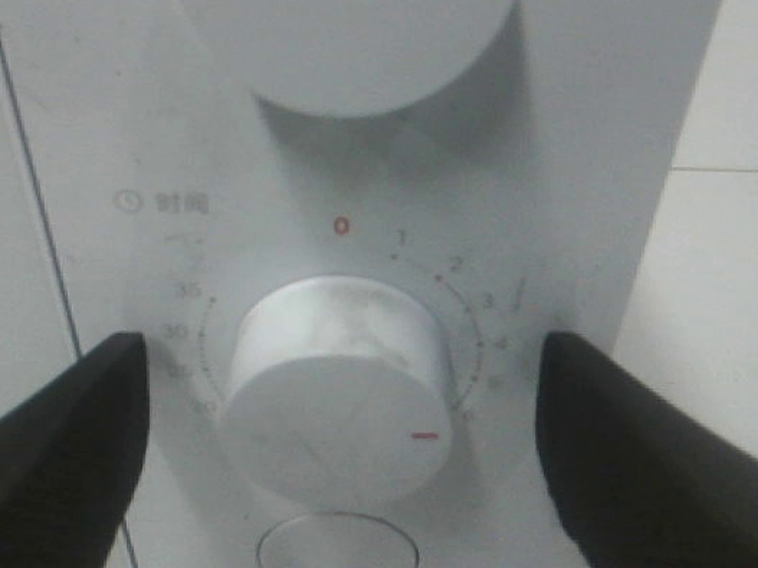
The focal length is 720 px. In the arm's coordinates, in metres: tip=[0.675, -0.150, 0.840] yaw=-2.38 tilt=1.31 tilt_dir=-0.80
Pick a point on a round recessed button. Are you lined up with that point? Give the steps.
Round recessed button: pixel (324, 539)
Going straight down, the gripper lands at: (346, 381)
Gap right in the picture ≈ -0.005 m
Gap up in the picture ≈ 0.003 m
Picture right, in the arm's axes = (cos(yaw), sin(yaw)) = (cos(-2.38), sin(-2.38)) = (-0.724, -0.690)
Picture up, in the arm's axes = (-sin(yaw), cos(yaw)) = (0.690, -0.724)
Move = gap right * picture right + gap up * picture up = -0.005 * (-0.724, -0.690) + 0.003 * (0.690, -0.724) = (0.006, 0.001) m
Target = tip + move = (0.675, -0.150) + (0.006, 0.001) = (0.681, -0.149) m
Length of the move = sqrt(0.006^2 + 0.001^2) = 0.006 m
Lined up (within 0.02 m)? 0.006 < 0.02, so yes
